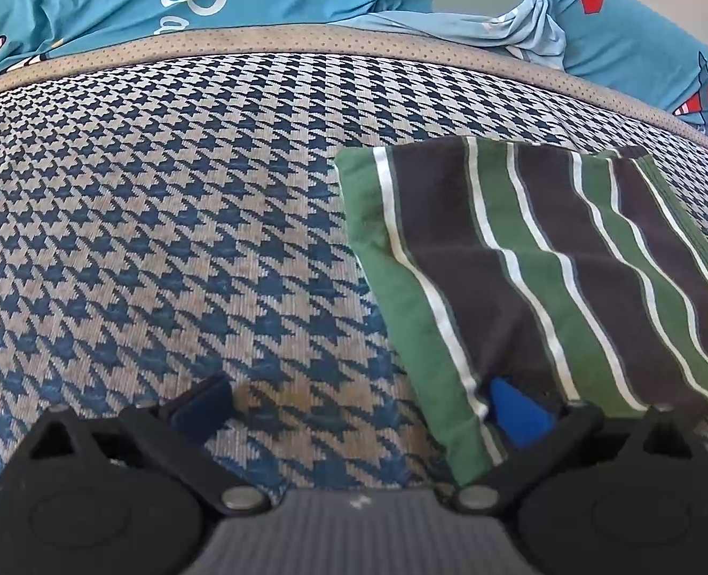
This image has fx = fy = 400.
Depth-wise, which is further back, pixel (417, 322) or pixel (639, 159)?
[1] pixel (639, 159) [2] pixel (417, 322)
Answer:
[1] pixel (639, 159)
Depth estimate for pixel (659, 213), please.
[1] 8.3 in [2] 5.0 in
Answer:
[1] 8.3 in
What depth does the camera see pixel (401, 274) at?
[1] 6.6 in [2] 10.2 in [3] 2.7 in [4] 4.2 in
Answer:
[1] 6.6 in
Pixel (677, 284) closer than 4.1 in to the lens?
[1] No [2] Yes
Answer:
[1] No
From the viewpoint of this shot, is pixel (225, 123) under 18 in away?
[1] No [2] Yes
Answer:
[2] Yes
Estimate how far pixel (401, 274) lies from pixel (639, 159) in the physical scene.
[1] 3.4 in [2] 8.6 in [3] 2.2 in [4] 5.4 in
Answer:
[2] 8.6 in
